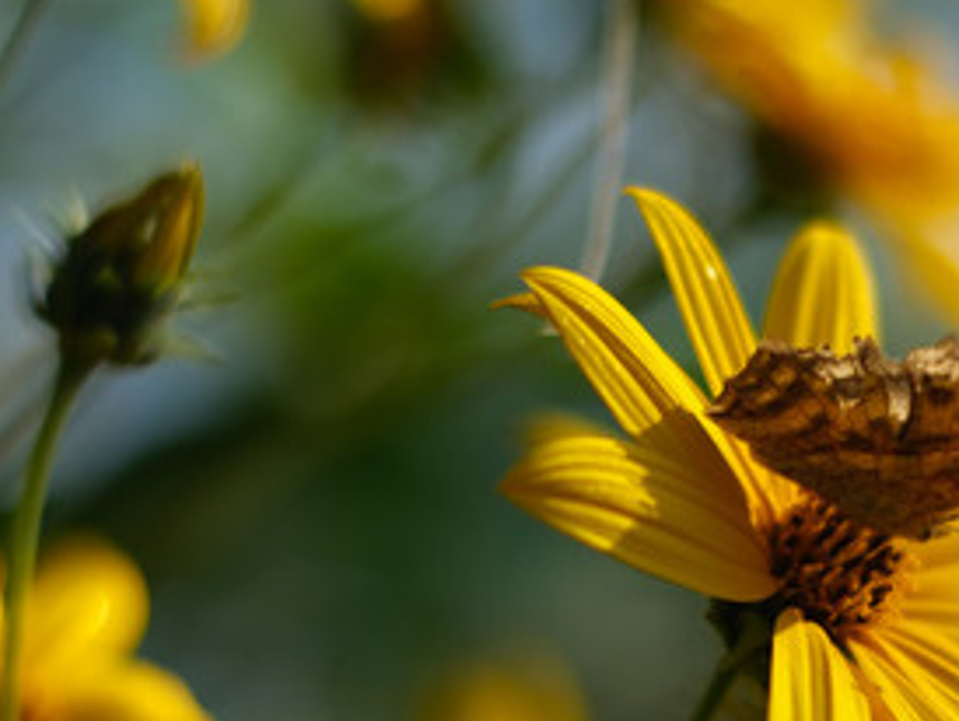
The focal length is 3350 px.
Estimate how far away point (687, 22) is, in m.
0.406
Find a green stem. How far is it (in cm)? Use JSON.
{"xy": [26, 561], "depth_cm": 28.7}
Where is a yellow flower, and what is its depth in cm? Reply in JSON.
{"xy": [855, 579], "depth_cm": 31.7}
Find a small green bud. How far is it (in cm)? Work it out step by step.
Location: (124, 274)
Opposite edges: (68, 365), (194, 166)
Size in pixels = √((194 − 68)² + (365 − 166)²) = 236 px
True size ≈ 2.1 cm
Distance = focal length × true size ÷ size in pixels = 3350 × 2.1 ÷ 236 = 29.8 cm
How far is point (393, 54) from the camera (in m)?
0.408
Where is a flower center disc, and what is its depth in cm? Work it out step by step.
Location: (831, 568)
Opposite edges: (782, 519), (880, 614)
Size in pixels = √((880 − 782)² + (614 − 519)²) = 136 px
True size ≈ 1.3 cm
Distance = focal length × true size ÷ size in pixels = 3350 × 1.3 ÷ 136 = 32.0 cm
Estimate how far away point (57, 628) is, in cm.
33.5
